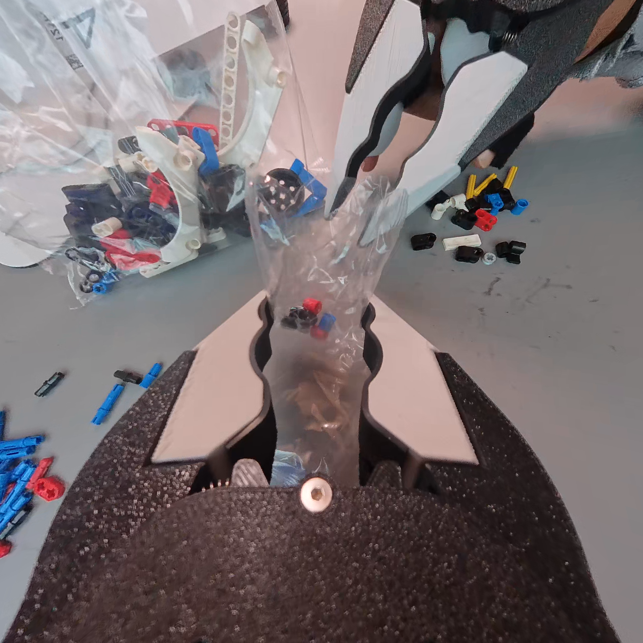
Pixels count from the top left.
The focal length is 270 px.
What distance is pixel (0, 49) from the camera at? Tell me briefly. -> Relative to the camera, pixel (0, 49) sits at a depth of 5.0 inches.
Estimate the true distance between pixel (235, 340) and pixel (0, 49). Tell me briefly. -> In the real scene, pixel (235, 340) and pixel (0, 49) are separated by 7.1 inches, point to point.
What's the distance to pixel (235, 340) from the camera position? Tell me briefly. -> The distance from the camera to pixel (235, 340) is 3.9 inches.
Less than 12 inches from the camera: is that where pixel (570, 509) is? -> Yes.
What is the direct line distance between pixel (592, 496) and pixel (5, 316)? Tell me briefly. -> The straight-line distance between pixel (592, 496) and pixel (5, 316) is 14.7 inches.
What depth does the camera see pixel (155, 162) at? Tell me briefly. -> In camera coordinates, pixel (155, 162) has a depth of 5.5 inches.
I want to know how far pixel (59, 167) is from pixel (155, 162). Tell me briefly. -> The straight-line distance between pixel (59, 167) and pixel (155, 162) is 2.1 inches.
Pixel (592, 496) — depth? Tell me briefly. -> Pixel (592, 496) lies at roughly 5.4 inches from the camera.
